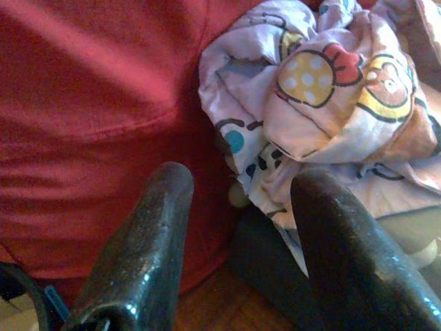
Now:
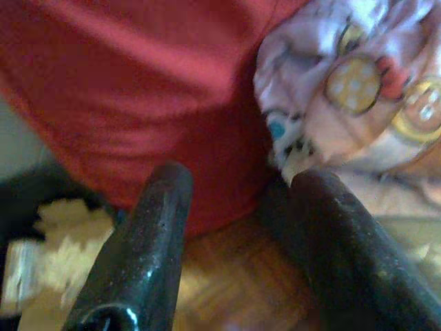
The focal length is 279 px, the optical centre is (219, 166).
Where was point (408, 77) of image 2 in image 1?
[360, 59]
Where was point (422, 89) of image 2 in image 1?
[378, 66]
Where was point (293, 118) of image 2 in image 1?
[249, 128]
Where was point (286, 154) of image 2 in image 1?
[251, 175]
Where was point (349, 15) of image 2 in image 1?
[283, 23]
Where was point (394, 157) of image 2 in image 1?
[371, 140]
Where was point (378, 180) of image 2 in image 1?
[359, 175]
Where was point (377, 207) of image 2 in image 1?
[366, 207]
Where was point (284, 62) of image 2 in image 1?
[228, 73]
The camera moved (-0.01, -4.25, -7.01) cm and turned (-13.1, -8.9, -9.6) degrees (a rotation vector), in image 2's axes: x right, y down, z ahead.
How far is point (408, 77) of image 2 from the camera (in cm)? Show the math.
Same point in image 1: (360, 59)
Lens distortion: small
Without the rotation = (360, 59) rotated by (13.1, 8.9, 9.6) degrees = (469, -3)
Disparity in y = -3 - 77 = -80 px
Pixels from centre = -3 - 166 = -169 px
Depth = (focal length * move down - pixels from centre * move ahead) / disparity = (279 * (-4.25) - (-169) * (-7.01)) / (-80) = (-1185.75 - 1184.69) / (-80) = -2370.44 / (-80) = 29.6 cm
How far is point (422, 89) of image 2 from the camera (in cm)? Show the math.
Same point in image 1: (378, 66)
Lens distortion: small
Without the rotation = (378, 66) rotated by (13.1, 8.9, 9.6) degrees = (491, 9)
Disparity in y = 9 - 89 = -80 px
Pixels from centre = 9 - 166 = -157 px
Depth = (focal length * move down - pixels from centre * move ahead) / disparity = (279 * (-4.25) - (-157) * (-7.01)) / (-80) = (-1185.75 - 1100.57) / (-80) = -2286.32 / (-80) = 28.6 cm
